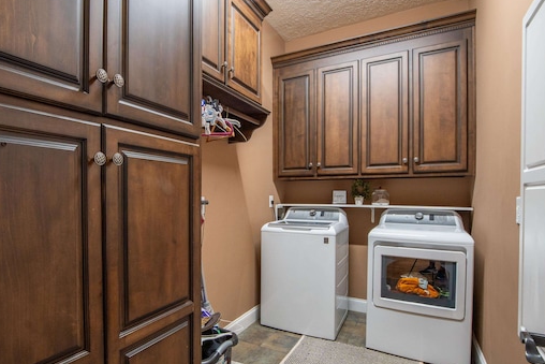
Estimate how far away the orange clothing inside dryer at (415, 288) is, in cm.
229.5
